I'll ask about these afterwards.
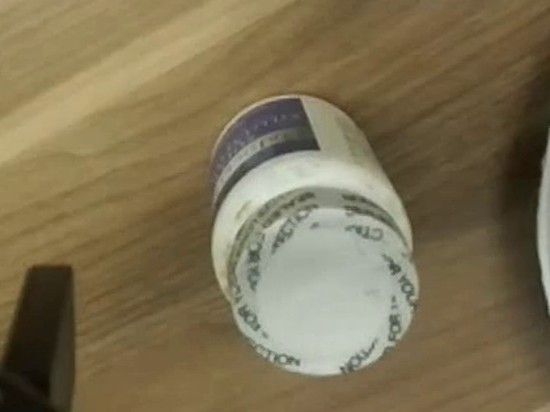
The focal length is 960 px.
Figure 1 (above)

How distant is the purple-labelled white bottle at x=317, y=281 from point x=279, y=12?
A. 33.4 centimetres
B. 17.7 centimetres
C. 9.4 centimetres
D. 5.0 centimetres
C
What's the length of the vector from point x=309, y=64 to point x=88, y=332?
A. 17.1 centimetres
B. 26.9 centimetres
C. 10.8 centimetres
C
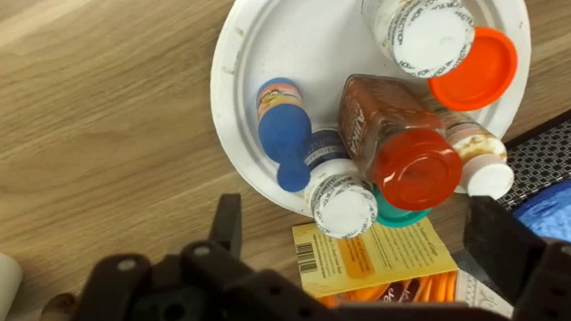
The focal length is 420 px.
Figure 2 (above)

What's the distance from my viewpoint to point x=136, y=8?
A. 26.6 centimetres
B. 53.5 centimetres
A
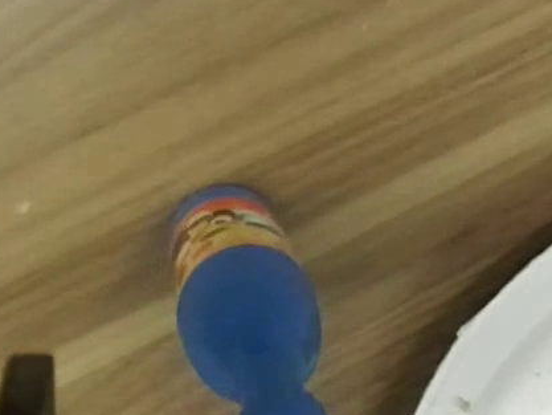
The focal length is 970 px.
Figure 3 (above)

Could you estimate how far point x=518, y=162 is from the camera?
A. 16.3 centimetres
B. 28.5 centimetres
B
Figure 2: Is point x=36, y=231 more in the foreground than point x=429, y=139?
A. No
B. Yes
A
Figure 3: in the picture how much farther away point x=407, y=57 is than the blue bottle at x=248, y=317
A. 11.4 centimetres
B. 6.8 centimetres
B
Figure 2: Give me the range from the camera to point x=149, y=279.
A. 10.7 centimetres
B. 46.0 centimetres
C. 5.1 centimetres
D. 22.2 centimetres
A
